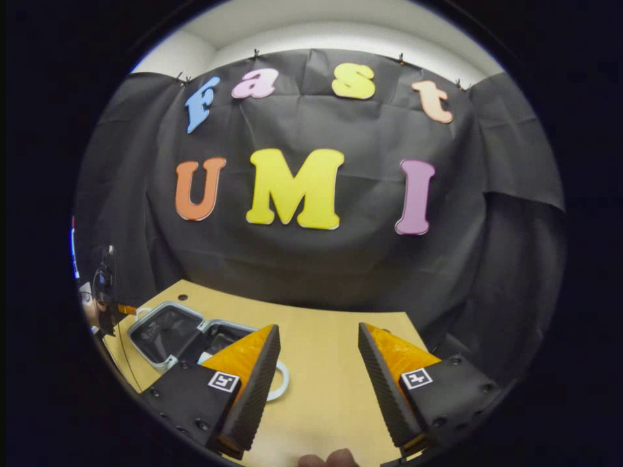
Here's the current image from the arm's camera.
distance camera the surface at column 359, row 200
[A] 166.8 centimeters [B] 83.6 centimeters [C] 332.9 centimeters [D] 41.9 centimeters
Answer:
B
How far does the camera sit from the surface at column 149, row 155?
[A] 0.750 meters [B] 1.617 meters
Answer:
A
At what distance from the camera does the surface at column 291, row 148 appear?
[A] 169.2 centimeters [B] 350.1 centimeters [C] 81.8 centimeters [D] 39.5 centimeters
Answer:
C
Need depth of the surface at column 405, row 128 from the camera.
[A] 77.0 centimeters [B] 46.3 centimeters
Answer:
A
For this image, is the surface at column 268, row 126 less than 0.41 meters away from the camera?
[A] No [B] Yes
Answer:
A
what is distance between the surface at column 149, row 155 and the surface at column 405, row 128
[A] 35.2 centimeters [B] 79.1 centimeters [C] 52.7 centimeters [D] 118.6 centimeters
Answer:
D
